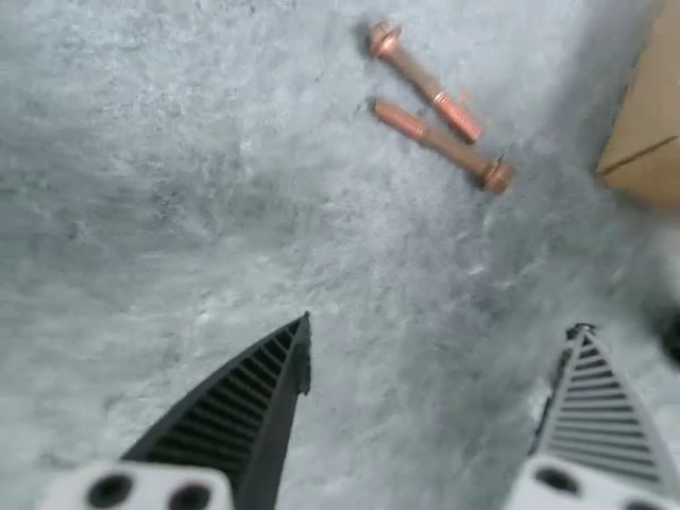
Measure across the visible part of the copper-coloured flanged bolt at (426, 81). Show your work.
True size ≈ 7.5 cm
Opposite edges: (372, 27), (480, 135)
Size in pixels = √((480 - 372)² + (135 - 27)²) = 153 px
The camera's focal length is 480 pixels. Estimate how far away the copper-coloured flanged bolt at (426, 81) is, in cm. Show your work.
Depth = focal length · true size / size in pixels = 480 · 7.5 / 153 = 23.5 cm
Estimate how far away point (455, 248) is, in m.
0.231
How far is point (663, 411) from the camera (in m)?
0.230
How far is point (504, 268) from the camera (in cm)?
23.3
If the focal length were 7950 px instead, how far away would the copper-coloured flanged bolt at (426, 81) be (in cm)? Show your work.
Depth = focal length · true size / size in pixels = 7950 · 7.5 / 153 = 389.7 cm
